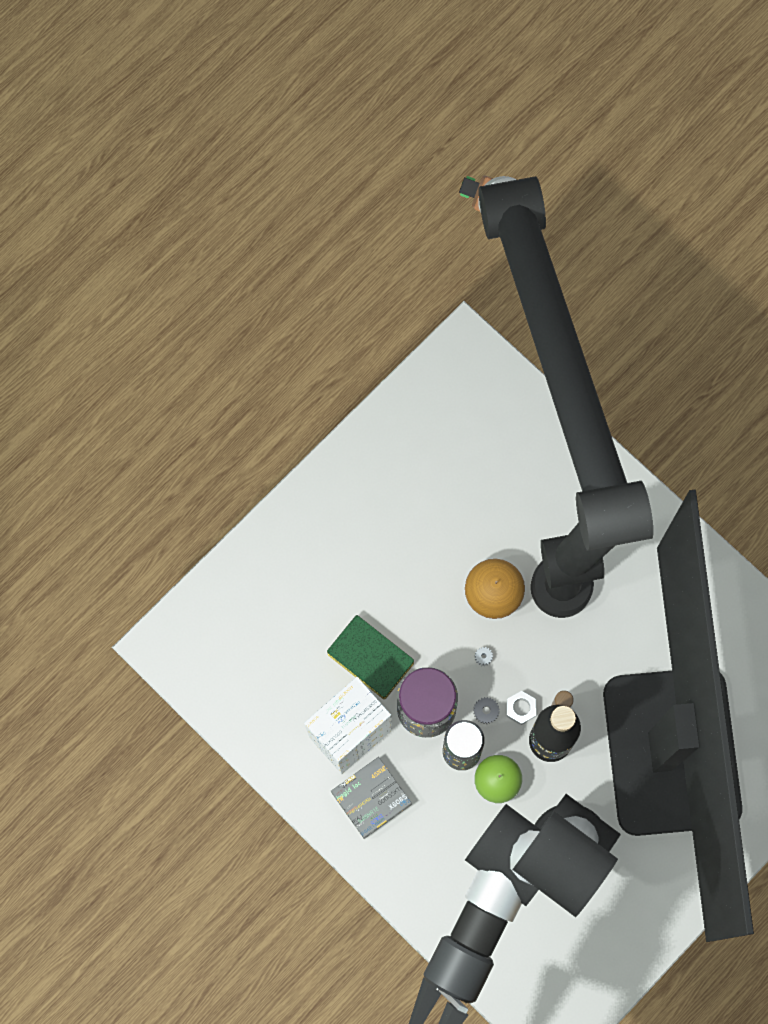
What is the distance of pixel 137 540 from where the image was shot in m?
3.484

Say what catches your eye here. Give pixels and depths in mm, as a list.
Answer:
- nut (525, 698): 2776 mm

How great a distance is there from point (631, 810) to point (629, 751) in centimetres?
8.0

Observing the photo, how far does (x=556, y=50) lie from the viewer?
3.689 meters

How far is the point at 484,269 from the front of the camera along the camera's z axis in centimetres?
359.3

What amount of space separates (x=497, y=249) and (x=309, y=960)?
4.184 feet

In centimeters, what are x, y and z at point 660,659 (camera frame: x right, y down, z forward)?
(38.3, 20.4, 280.7)

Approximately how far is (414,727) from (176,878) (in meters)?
0.818

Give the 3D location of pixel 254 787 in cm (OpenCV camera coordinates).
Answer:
(-17.7, 37.7, 277.2)

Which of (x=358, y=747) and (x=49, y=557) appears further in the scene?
(x=49, y=557)

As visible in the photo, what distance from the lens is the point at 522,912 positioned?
8.954 feet

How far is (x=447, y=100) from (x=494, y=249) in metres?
0.298

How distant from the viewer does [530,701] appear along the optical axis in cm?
277.5

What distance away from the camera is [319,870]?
3.351 metres

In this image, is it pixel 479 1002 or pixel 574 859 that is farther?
pixel 479 1002

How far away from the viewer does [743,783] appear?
9.076 feet

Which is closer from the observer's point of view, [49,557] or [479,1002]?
[479,1002]

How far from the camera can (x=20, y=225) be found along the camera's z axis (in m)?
3.621
